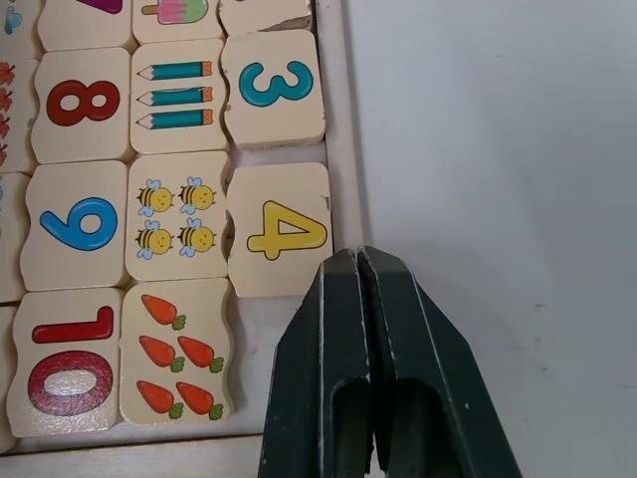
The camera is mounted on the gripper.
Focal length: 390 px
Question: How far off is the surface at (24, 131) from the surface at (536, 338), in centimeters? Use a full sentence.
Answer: The straight-line distance between the surface at (536, 338) and the surface at (24, 131) is 15.5 cm.

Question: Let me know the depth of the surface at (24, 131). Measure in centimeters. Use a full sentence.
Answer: The surface at (24, 131) has a depth from the camera of 11.1 cm.

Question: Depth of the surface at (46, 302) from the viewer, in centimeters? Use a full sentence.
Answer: Relative to the camera, the surface at (46, 302) sits at a depth of 10.2 cm.

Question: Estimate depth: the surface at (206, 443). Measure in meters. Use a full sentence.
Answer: The range from the camera to the surface at (206, 443) is 0.096 m.

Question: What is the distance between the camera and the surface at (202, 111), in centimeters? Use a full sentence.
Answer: From the viewpoint of this photo, the surface at (202, 111) is 11.1 cm away.

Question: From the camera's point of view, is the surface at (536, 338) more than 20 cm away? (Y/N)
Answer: N

